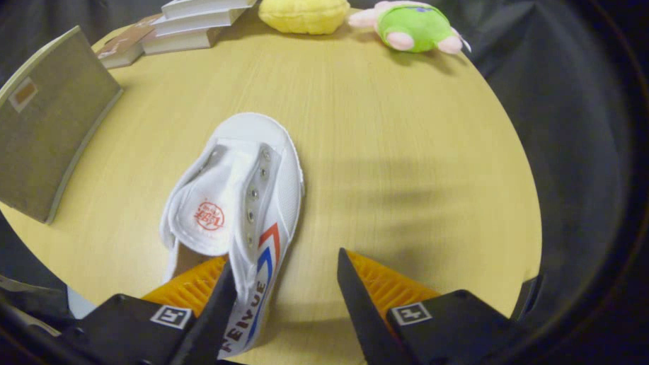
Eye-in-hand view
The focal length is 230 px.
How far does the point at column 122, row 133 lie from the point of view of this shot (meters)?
0.22 meters
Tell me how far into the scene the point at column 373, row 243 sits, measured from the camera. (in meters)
0.19 meters
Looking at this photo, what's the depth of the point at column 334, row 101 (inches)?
10 inches
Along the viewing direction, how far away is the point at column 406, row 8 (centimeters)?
25 centimeters
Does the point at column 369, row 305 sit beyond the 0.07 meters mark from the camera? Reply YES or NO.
YES
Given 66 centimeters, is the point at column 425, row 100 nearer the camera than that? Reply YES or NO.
YES
